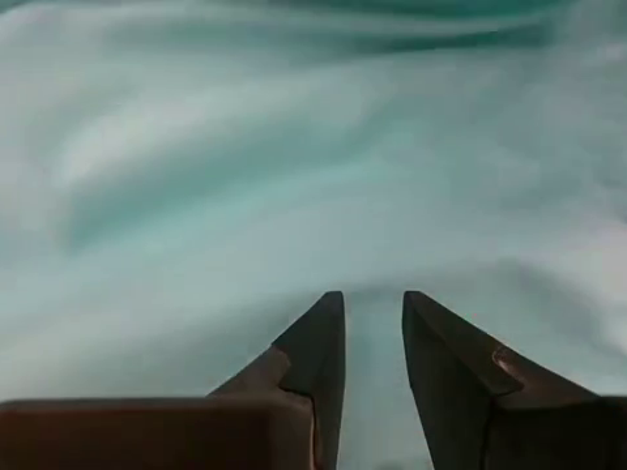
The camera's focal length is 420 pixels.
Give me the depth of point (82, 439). ~3.7 cm
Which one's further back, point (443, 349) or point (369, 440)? point (369, 440)
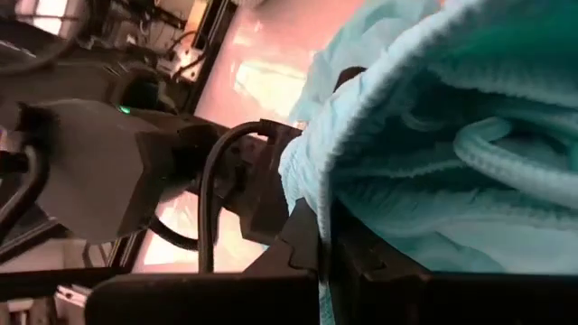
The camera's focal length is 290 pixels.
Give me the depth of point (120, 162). ~14.2 cm
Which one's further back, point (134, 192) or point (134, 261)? point (134, 261)
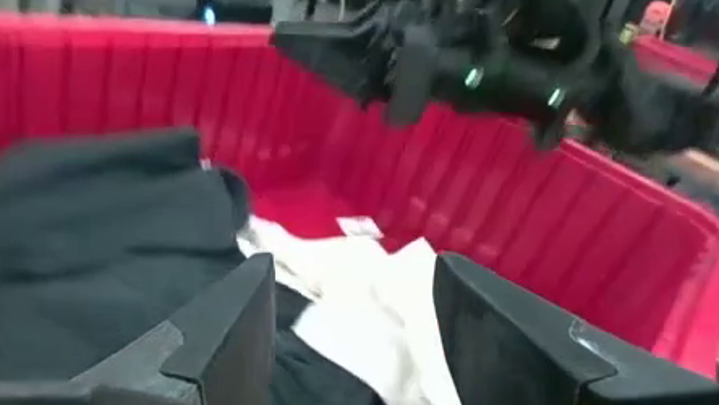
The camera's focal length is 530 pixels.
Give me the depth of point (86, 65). ~36.5 cm
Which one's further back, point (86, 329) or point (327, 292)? point (327, 292)
